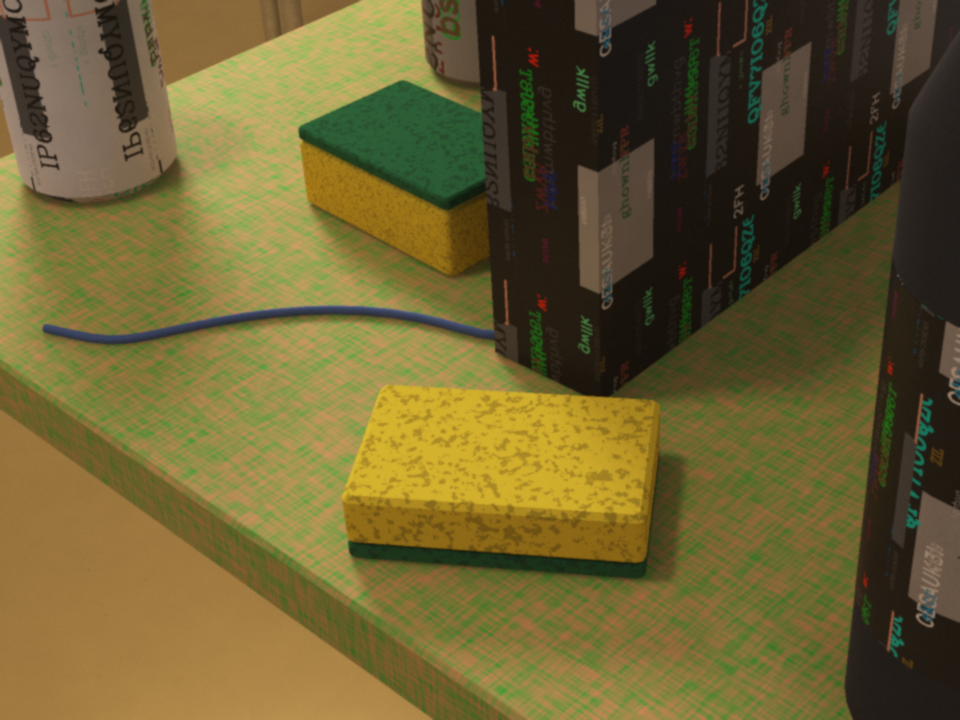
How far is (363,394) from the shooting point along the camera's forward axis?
2.017ft

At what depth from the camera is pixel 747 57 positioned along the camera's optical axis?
590mm

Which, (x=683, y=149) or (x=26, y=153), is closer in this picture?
(x=683, y=149)

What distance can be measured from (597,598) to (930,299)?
7.16 inches

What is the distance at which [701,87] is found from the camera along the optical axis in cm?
57.4

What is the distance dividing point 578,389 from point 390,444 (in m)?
0.092

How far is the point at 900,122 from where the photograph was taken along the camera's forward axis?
0.703 meters

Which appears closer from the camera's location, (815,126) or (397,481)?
(397,481)

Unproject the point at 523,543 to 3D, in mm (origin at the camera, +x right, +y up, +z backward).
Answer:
(14, -59, -523)

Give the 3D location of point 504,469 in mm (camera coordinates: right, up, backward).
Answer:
(8, -36, -533)

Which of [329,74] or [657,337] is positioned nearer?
[657,337]

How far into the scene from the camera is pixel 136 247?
712 millimetres

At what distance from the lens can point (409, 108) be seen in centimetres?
72.2

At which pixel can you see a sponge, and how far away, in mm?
[506,481], 527 mm

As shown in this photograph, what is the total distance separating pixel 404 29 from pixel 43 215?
24.3cm

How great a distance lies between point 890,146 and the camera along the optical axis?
0.704 m

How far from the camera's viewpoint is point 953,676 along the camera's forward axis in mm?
425

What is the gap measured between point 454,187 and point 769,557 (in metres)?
0.216
